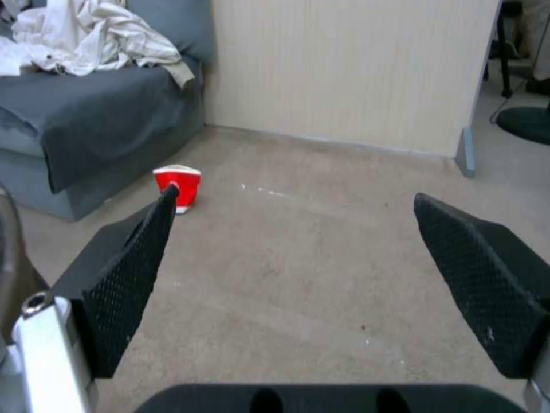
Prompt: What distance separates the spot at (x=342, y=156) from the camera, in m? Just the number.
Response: 1.176

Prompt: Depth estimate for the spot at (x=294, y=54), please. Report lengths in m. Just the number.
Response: 1.197

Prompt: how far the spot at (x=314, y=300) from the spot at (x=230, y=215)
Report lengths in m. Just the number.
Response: 0.365

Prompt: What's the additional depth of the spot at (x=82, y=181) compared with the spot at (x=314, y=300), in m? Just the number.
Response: 0.205

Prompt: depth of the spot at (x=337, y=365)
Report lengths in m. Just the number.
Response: 0.527

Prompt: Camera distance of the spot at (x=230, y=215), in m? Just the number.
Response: 0.883

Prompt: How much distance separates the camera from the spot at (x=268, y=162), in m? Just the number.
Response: 1.146

